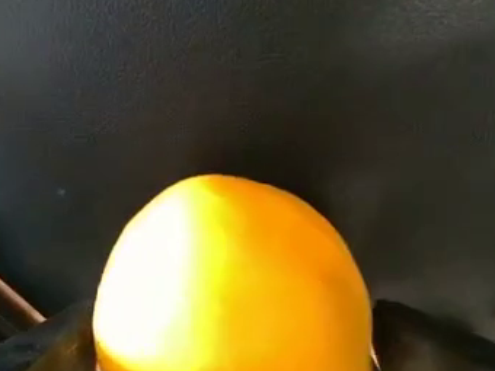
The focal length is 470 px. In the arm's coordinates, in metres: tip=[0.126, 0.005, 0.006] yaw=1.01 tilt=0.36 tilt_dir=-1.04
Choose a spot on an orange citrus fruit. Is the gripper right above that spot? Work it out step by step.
Orange citrus fruit: pixel (230, 328)
Where the gripper would land: (238, 319)
Offset right in the image ~ 0.000 m
Offset up in the image ~ 0.017 m
Image right, in the arm's axes = (cos(yaw), sin(yaw)) = (cos(1.01), sin(1.01)) = (0.532, 0.847)
Image up, in the arm's axes = (-sin(yaw), cos(yaw)) = (-0.847, 0.532)
Move = offset right * image right + offset up * image up = 0.000 * (0.532, 0.847) + 0.017 * (-0.847, 0.532) = (-0.014, 0.009) m
Target = tip + move = (0.126, 0.005) + (-0.014, 0.009) = (0.112, 0.014) m
Length of the move = sqrt((-0.014)**2 + 0.009**2) = 0.017 m
Lined up (within 0.02 m)? 0.017 < 0.02, so yes
